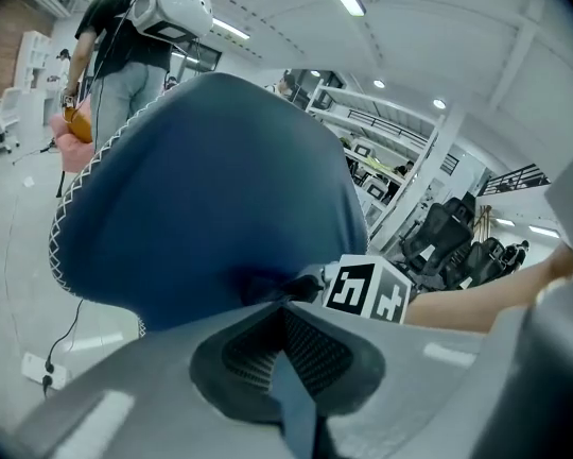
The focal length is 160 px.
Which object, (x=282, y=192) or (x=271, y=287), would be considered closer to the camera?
(x=282, y=192)

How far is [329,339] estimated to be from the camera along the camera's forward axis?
0.077m

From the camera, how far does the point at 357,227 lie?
0.994ft

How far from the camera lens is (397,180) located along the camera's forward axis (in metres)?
1.658

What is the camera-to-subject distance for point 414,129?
1702 mm

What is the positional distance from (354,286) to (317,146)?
196 millimetres

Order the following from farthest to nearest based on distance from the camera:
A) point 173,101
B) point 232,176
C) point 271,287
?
1. point 271,287
2. point 232,176
3. point 173,101

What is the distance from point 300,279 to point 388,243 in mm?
2490

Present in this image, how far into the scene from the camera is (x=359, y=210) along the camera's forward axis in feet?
0.985

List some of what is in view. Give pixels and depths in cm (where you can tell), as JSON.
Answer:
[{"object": "backrest", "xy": [213, 183], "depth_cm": 15.0}, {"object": "person", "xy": [123, 49]}]

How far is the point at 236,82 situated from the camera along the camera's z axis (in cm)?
12.7

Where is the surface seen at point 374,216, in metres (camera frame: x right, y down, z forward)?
(1.273, -0.185, 2.170)

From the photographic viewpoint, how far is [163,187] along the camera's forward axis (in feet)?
0.385

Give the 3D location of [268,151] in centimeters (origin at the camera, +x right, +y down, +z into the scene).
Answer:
(-2.0, -9.3, 17.7)

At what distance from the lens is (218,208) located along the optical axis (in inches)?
6.39

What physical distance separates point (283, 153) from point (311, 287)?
20.1 cm

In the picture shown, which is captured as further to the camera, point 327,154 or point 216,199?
point 327,154

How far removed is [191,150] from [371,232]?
2337 mm
